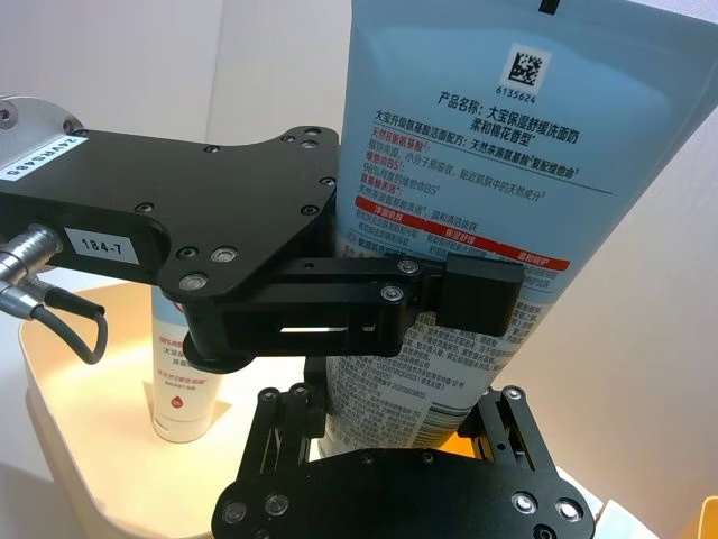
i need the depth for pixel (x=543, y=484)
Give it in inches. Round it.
4 in, roughly.

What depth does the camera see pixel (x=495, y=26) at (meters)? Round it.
The depth is 0.08 m.

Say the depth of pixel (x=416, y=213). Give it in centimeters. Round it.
Maybe 11 cm.

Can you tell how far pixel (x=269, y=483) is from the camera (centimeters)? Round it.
I'd say 11 cm.

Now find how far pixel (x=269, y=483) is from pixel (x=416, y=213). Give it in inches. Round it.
I'd say 3 in.

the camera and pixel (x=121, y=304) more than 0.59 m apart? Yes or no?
No.

